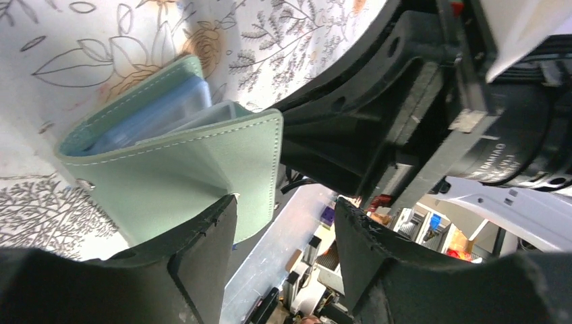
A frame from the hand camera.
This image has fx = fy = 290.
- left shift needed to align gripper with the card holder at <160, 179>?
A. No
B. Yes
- B.
